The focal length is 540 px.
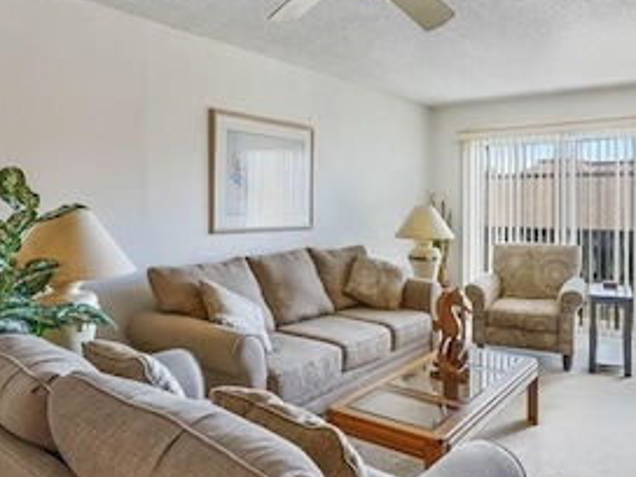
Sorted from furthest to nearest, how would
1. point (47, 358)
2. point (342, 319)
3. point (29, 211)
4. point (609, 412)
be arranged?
point (342, 319), point (609, 412), point (29, 211), point (47, 358)

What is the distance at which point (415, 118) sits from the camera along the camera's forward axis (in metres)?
5.77

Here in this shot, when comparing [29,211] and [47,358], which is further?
[29,211]

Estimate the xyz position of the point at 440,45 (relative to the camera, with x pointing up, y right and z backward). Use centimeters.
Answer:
(135, 88, -366)

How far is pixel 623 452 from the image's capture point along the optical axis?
2.73m

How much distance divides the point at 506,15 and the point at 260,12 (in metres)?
1.43

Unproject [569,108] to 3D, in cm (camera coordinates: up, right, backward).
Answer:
(128, 249, -506)

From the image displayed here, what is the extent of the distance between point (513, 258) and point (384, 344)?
1.76 m

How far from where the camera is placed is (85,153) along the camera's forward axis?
3155 millimetres

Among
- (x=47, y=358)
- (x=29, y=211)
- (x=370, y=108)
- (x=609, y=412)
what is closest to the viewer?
(x=47, y=358)

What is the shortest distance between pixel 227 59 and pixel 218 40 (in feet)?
0.49

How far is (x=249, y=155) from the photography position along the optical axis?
13.2 ft

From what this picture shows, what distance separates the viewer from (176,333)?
300cm

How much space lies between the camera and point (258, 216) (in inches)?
163

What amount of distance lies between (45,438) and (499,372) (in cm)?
222

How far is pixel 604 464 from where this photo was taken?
2625 mm

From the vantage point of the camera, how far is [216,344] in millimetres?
2825

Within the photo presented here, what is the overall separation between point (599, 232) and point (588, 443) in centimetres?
284

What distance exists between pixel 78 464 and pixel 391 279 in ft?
10.7

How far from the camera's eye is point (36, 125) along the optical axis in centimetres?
295

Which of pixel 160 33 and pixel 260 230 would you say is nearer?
pixel 160 33

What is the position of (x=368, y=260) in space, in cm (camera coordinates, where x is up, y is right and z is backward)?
(-17, 44, -436)
